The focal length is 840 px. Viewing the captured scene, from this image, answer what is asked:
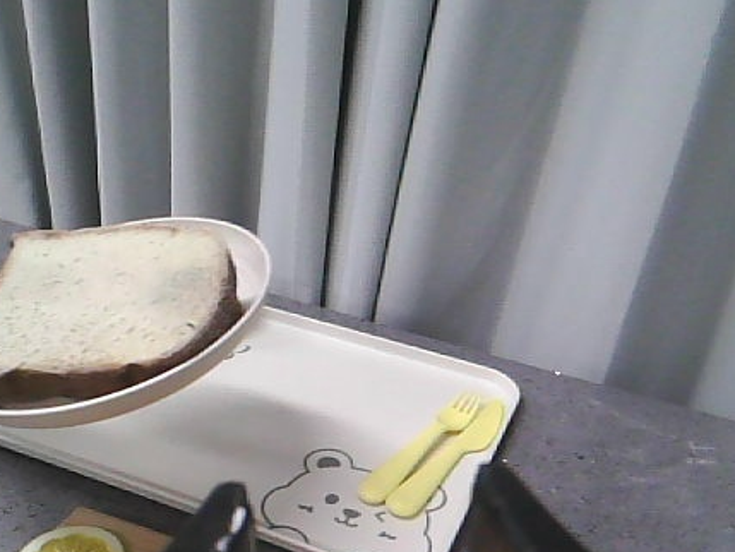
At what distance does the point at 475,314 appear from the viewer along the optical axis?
2.681 feet

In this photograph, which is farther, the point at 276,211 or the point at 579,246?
the point at 276,211

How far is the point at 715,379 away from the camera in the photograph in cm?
76.2

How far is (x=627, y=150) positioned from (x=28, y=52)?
0.602 m

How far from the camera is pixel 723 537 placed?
0.564 m

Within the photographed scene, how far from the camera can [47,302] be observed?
0.441 meters

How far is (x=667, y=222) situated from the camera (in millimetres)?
683

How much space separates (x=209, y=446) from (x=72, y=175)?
0.432m

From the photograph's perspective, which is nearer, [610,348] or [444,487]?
[444,487]

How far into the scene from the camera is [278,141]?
76.4cm

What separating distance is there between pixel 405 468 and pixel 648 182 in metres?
0.299

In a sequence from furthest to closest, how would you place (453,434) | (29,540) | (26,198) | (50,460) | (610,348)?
1. (26,198)
2. (610,348)
3. (453,434)
4. (50,460)
5. (29,540)

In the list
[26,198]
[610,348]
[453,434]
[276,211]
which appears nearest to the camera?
[453,434]

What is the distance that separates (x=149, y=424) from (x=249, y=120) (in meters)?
0.337

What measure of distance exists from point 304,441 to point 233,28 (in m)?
0.391

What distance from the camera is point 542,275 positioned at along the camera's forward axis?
30.55 inches

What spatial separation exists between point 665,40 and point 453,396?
1.024 ft

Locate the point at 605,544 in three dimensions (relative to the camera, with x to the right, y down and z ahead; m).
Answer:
(0.155, 0.174, 0.548)

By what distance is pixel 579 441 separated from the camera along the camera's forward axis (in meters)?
0.651

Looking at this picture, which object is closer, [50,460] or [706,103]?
[50,460]

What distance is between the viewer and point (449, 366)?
71.2 centimetres

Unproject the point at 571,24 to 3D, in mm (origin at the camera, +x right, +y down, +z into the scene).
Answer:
(162, -199, 686)

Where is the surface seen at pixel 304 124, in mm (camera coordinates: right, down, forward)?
(-55, -131, 735)
